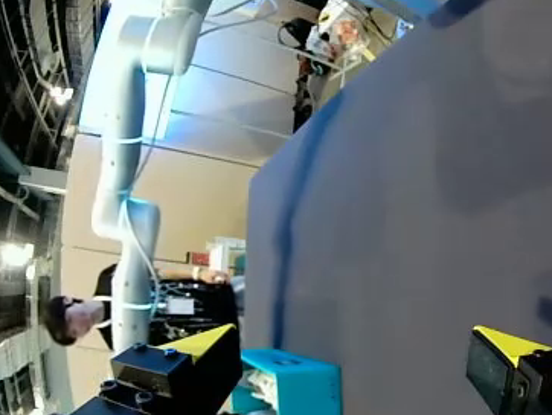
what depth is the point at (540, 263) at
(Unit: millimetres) About 261mm.
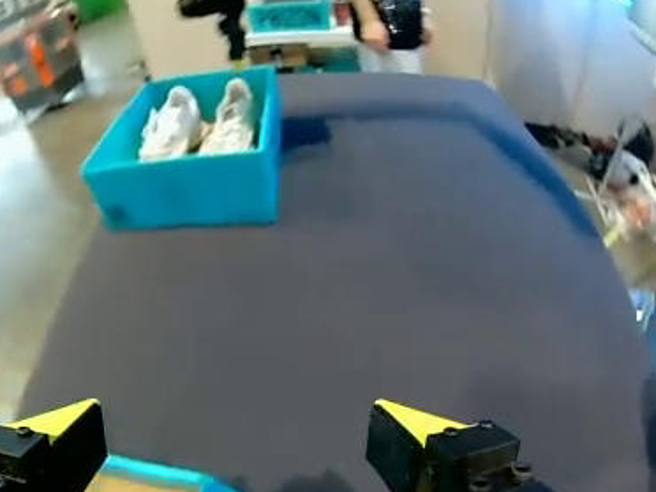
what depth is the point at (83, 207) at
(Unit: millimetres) About 1864mm.
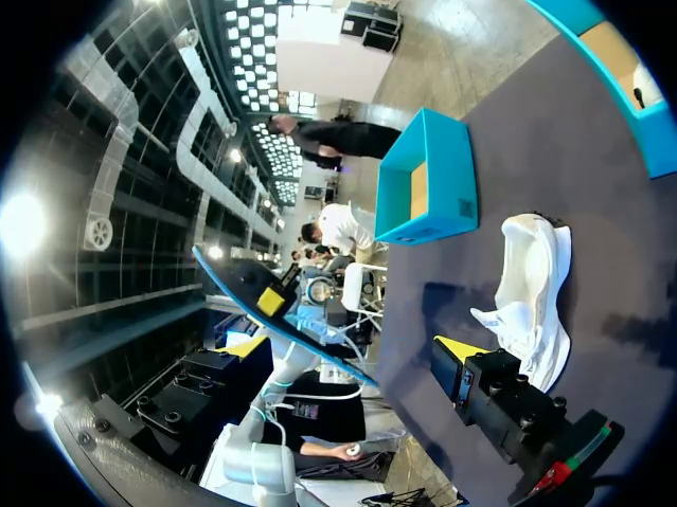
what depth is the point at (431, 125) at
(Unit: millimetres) About 435mm.
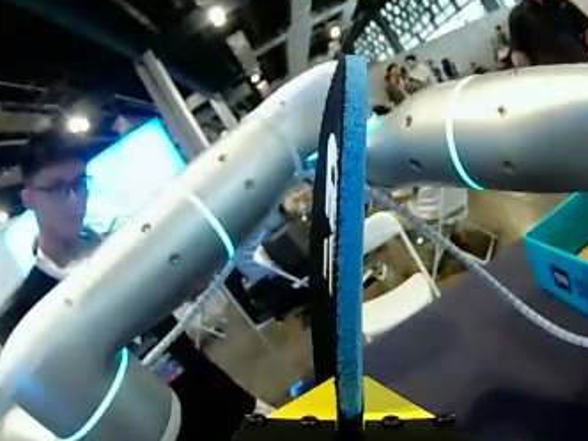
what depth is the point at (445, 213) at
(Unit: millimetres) About 2215mm.
